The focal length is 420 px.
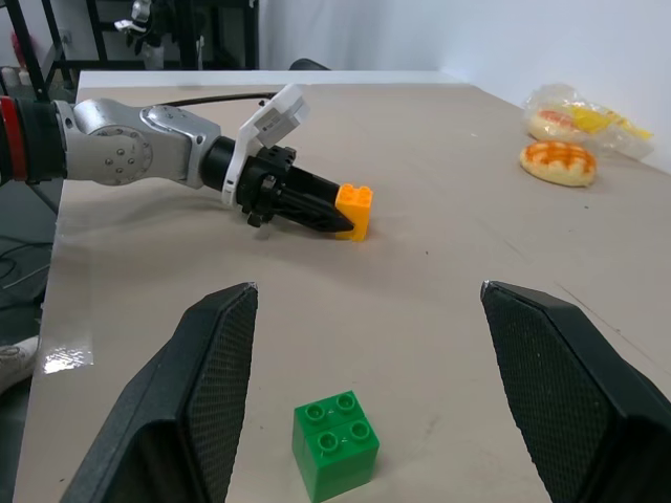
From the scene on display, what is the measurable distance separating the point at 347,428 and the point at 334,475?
0.021 meters

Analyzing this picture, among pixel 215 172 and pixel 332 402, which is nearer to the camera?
pixel 332 402

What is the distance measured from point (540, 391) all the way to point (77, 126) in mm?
341

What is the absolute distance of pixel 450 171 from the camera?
531mm

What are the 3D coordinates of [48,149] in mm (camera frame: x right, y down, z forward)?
(-202, -73, 295)

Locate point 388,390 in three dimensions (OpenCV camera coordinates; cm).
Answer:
(3.4, 8.3, 24.7)

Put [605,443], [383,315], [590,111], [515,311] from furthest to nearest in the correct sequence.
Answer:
[590,111] > [383,315] > [515,311] > [605,443]

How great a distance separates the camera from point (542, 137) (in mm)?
657

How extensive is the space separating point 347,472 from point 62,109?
31.2cm

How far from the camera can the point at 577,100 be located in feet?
2.223

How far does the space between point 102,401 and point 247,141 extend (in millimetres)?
211

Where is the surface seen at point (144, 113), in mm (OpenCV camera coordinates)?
(-151, -111, 334)

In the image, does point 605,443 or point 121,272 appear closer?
point 605,443

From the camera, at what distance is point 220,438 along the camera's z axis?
0.238ft

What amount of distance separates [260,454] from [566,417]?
17.7 centimetres

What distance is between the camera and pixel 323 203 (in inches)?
14.19

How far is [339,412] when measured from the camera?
197 millimetres

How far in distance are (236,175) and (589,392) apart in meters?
0.312

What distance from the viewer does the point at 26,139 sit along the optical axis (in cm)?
28.7

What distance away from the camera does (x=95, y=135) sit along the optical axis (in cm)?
30.2

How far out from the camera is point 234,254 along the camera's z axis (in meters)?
0.342

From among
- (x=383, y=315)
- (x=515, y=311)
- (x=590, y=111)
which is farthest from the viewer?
(x=590, y=111)

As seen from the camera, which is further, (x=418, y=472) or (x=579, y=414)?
(x=418, y=472)
